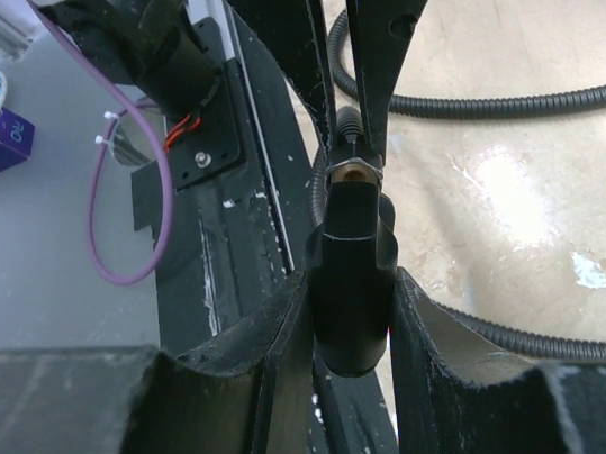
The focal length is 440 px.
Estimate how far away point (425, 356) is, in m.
0.07
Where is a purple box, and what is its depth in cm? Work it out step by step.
Pixel: (11, 134)
Endpoints: (11, 111), (11, 166)
Apparent size = 166 - 111 = 55 px
Real size ≈ 5.9 cm
Depth = focal length · real size / apparent size = 440 · 5.9 / 55 = 47.2 cm
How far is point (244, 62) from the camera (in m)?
0.43
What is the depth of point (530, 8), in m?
0.34
